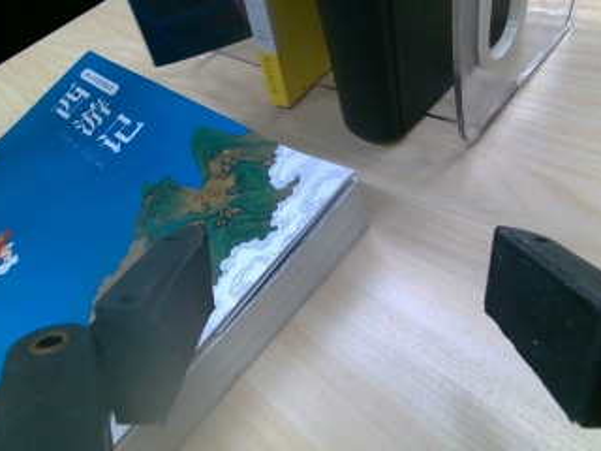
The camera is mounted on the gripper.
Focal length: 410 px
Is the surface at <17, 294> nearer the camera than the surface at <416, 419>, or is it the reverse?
surface at <416, 419>
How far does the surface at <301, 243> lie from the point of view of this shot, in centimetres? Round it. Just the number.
15
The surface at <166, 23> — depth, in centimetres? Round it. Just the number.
24
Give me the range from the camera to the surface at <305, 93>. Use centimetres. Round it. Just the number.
27
